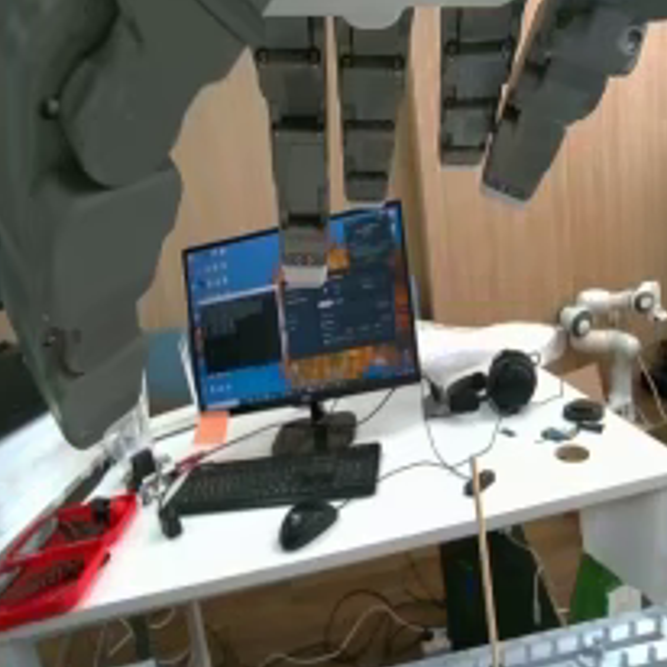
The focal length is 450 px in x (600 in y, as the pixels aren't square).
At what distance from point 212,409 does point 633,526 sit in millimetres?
883

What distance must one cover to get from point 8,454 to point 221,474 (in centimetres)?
49.6

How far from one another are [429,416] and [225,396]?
1.626 ft

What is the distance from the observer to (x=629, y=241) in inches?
101.80

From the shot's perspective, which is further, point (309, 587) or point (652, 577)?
point (309, 587)

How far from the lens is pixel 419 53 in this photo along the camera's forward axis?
2.438 metres

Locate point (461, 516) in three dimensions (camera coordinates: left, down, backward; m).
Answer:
(-0.208, 0.224, -0.716)

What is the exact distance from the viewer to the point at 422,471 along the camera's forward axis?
85.9 centimetres

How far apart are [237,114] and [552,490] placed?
2480mm

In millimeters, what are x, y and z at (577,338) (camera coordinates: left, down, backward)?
(-1327, 20, -2354)

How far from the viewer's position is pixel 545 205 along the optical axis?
2537 millimetres

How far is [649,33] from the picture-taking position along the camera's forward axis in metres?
2.495

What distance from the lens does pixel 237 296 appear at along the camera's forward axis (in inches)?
42.51

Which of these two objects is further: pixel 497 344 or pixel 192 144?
pixel 192 144

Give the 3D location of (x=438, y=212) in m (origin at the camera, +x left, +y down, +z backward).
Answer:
(-0.600, -0.522, -2.501)

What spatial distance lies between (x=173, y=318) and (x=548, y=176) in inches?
91.22

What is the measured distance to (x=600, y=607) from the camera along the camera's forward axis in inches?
42.07

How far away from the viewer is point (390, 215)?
1.017 meters

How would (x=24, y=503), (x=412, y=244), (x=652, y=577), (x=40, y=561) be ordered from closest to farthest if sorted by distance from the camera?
(x=652, y=577) → (x=40, y=561) → (x=24, y=503) → (x=412, y=244)

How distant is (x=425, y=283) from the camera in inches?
103.44

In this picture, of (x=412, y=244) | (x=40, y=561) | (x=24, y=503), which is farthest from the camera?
(x=412, y=244)

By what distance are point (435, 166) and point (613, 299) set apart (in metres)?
1.128

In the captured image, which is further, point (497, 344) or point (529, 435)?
point (497, 344)
